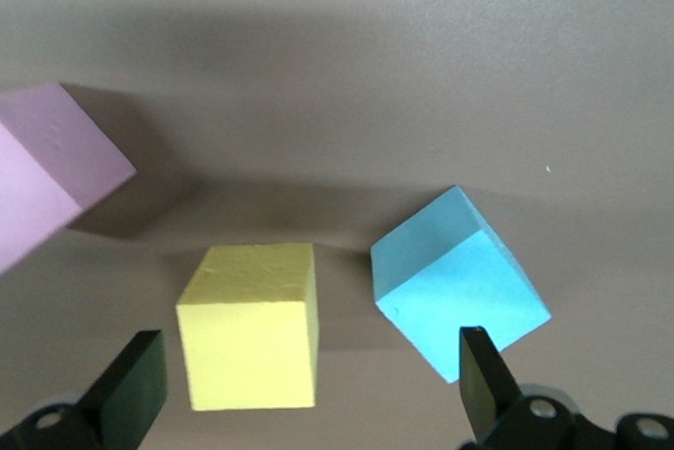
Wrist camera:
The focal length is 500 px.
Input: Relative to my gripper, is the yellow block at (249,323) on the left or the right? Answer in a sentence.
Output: Relative to my fingers, the yellow block at (249,323) is on my left.
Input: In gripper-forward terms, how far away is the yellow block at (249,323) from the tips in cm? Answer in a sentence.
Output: Projected onto the approach axis, the distance from the fingertips to the yellow block at (249,323) comes to 6.5 centimeters.
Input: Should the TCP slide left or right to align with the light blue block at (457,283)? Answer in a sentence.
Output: Relative to the gripper, the light blue block at (457,283) is on the right.
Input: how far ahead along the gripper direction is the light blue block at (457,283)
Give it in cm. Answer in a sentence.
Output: Counting only the direction the gripper points, the light blue block at (457,283) is ahead of the jaw tips by 6.5 centimeters.
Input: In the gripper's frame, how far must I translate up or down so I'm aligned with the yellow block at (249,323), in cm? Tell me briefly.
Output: You'd move 2.8 centimeters down.
